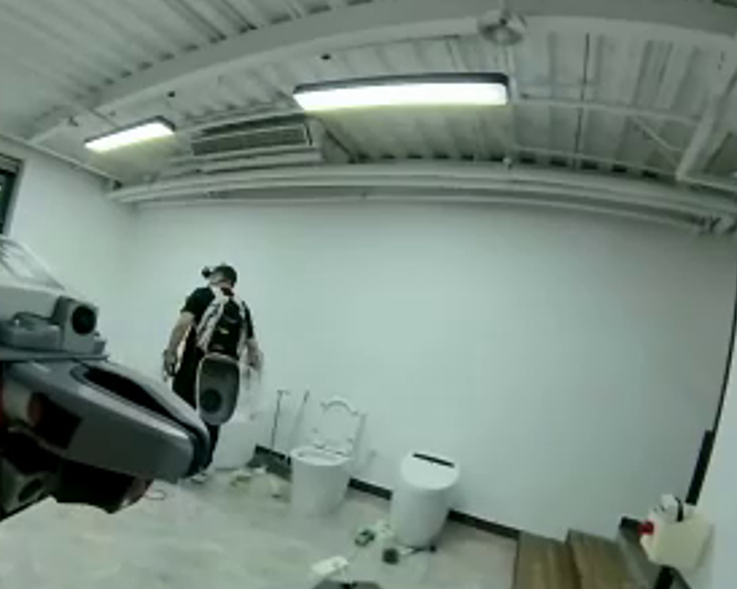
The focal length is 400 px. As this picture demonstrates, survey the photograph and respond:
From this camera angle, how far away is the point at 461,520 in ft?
8.827

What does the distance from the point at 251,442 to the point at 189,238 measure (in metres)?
2.384

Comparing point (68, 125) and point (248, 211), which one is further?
point (248, 211)

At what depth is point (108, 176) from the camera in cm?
431.5

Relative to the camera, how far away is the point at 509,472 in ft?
8.724

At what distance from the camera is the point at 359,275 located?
11.130ft

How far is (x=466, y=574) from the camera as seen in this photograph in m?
1.931

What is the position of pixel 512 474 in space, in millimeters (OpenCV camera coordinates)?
(1065, 1270, 2647)

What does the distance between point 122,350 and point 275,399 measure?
234.4 cm

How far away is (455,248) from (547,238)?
68.6 cm

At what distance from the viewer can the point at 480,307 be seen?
298.8 centimetres

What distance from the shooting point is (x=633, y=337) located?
2.561m

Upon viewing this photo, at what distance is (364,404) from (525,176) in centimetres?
207.0

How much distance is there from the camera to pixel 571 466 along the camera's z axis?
2.513m

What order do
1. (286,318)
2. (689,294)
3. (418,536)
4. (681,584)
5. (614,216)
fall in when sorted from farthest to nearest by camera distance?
(286,318)
(614,216)
(689,294)
(418,536)
(681,584)

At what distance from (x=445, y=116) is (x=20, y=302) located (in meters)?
2.957

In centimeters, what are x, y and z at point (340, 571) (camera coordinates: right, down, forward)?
(-13.5, 138.8, 172.6)

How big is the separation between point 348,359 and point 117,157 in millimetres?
3264

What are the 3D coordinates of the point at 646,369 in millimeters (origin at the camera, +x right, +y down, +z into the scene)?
(1936, 446, 2479)

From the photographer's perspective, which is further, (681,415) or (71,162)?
(71,162)

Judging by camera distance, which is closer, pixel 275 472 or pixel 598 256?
pixel 598 256

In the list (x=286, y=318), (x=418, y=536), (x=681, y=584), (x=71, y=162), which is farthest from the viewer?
(x=71, y=162)

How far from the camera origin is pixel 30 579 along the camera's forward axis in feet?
3.471
